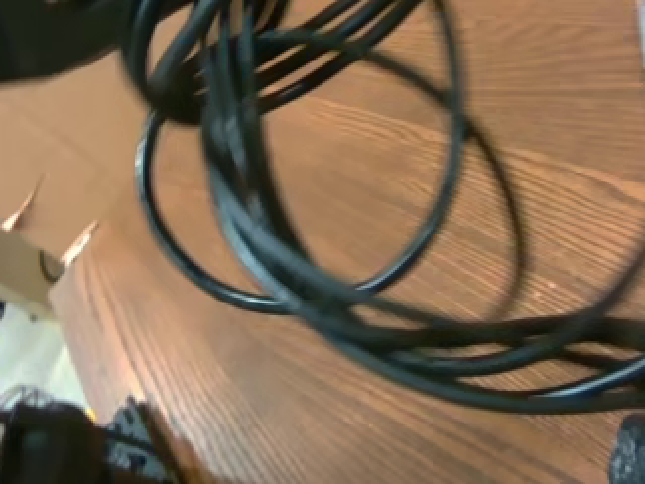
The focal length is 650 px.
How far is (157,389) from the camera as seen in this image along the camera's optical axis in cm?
62.9

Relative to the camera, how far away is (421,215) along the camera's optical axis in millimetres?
521

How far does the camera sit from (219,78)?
14.9 centimetres

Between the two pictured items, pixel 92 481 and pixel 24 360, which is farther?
pixel 24 360

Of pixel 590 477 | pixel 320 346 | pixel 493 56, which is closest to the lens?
pixel 590 477

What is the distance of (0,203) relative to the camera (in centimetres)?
89.5

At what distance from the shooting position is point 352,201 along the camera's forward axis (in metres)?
0.588

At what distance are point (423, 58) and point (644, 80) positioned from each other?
234 millimetres

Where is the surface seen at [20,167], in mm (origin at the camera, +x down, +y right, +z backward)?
(-106, -428, -893)

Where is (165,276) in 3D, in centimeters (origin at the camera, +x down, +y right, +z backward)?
(3.9, -18.1, -74.0)

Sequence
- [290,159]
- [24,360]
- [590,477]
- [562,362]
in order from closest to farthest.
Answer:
[590,477]
[562,362]
[290,159]
[24,360]

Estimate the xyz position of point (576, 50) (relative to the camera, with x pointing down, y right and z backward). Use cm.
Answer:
(-15.2, 20.0, -50.7)

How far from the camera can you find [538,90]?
0.510 metres

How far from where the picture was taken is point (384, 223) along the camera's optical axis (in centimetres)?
54.5

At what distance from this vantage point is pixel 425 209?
0.522 metres

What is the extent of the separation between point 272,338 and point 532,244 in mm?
234

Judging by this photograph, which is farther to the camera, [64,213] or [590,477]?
[64,213]

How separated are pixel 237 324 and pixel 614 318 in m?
0.337

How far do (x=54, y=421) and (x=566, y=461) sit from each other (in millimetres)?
309

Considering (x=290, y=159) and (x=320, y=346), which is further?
(x=290, y=159)

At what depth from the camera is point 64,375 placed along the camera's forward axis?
264.2 cm

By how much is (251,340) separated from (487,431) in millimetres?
249

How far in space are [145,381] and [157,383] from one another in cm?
2.2
